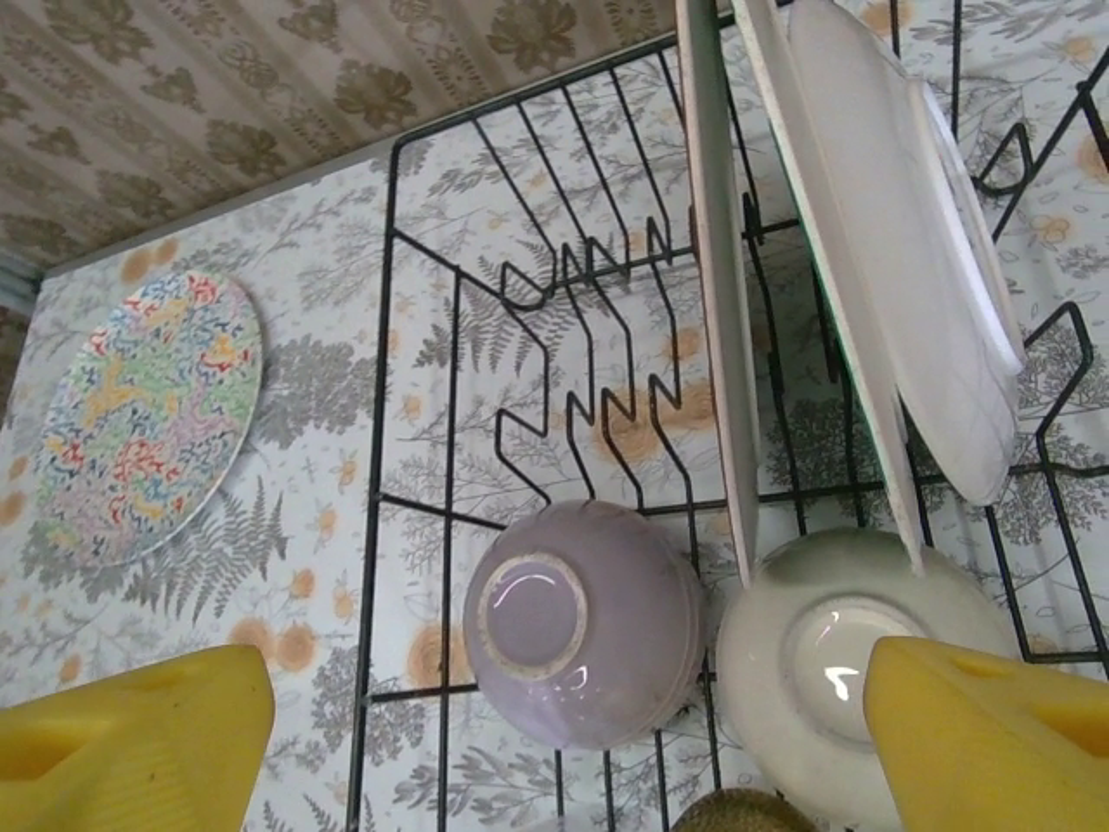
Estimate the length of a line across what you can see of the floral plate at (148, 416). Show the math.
Physical size ≈ 25.2 cm
Edges: (75, 555), (225, 276)
Size in pixels = √((225 - 75)² + (555 - 276)²) = 317 px
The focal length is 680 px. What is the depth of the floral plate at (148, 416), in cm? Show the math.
Depth = focal length · physical size / size in pixels = 680 · 25.2 / 317 = 54.1 cm
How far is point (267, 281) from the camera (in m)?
0.56
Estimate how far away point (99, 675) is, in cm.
48.9
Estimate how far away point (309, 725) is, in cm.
40.6
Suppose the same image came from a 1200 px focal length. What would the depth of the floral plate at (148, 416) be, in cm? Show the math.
Depth = focal length · physical size / size in pixels = 1200 · 25.2 / 317 = 95.4 cm
